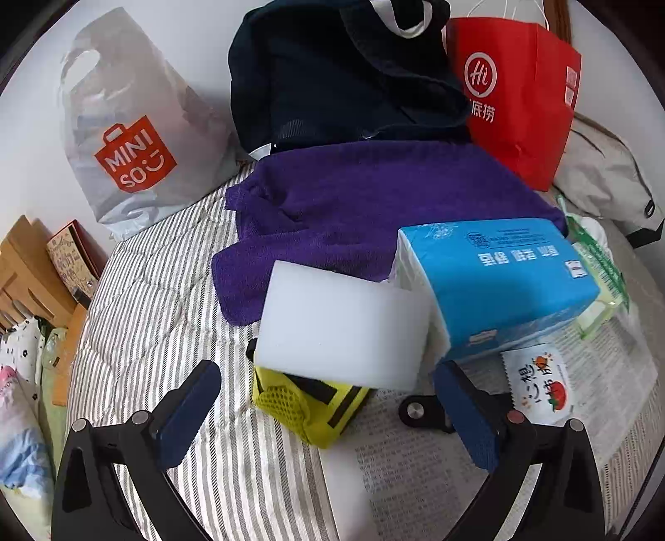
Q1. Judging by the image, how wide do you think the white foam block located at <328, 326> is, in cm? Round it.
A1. Maybe 5cm.

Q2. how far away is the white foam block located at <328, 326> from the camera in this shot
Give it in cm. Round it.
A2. Estimated at 11cm.

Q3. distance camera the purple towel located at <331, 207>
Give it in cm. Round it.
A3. Maybe 25cm.

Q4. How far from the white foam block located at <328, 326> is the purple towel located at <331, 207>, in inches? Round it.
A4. About 7in.

